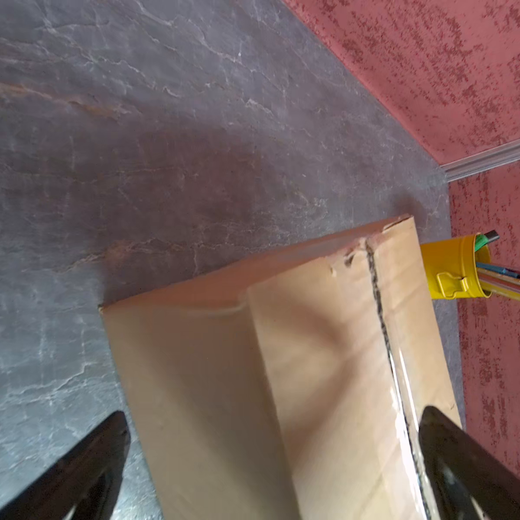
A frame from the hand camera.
How far are the gripper fingertips from the box located at 281,365, in cm?
Answer:
roughly 2.2cm
